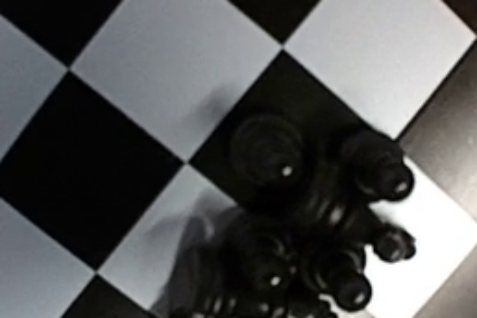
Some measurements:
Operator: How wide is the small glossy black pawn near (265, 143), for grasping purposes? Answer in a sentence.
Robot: The span of the small glossy black pawn near (265, 143) from edge to edge is 1.5cm.
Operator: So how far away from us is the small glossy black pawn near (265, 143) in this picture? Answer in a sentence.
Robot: Looking through the camera, the small glossy black pawn near (265, 143) is about 12.4cm away.
